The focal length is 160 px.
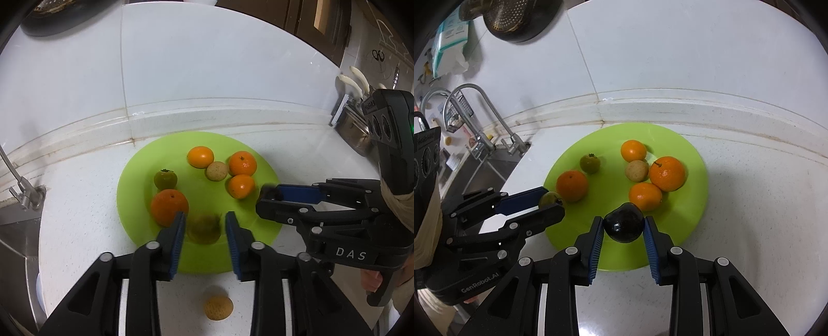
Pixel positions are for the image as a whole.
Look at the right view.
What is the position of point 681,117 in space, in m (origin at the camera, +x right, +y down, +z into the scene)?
(0.100, -0.105, 0.249)

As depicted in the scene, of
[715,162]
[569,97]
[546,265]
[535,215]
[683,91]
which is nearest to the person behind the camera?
[546,265]

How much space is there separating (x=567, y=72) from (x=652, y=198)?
0.920ft

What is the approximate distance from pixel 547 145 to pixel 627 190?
22.9cm

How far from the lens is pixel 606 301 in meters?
0.126

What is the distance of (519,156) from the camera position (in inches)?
13.55

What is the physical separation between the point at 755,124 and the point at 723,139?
0.073 metres

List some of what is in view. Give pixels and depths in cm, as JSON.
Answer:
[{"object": "dark fruit", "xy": [624, 225], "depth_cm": 10.5}]

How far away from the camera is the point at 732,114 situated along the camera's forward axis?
20.3cm

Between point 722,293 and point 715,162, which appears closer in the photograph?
point 722,293

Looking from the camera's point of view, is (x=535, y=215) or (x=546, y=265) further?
(x=535, y=215)

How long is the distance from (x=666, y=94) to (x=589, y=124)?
0.567 feet

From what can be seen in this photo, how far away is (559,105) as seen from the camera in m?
0.322

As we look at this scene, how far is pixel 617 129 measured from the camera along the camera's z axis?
0.256 meters

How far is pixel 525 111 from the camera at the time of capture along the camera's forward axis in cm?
36.9

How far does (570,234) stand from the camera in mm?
169

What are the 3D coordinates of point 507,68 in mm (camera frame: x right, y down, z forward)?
(-293, -275, 248)

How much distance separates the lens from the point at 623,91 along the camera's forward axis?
0.847 ft
